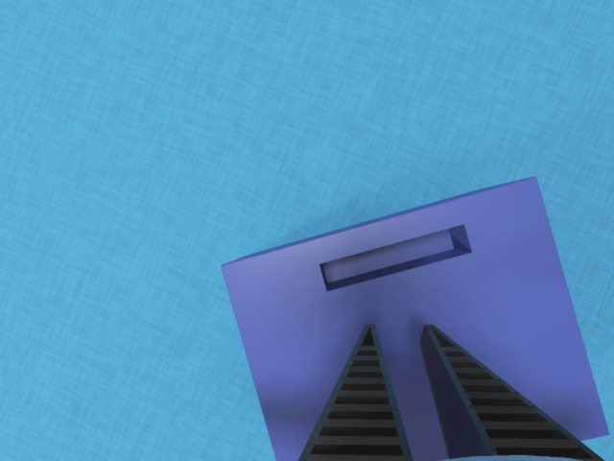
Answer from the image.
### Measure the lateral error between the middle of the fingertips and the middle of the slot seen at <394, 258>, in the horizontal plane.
2.4 cm

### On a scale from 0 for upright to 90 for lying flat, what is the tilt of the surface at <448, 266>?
90 degrees

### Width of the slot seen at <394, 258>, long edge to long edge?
1.2 cm

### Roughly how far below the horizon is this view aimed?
85 degrees

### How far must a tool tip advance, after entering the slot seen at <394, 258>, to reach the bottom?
2.1 cm

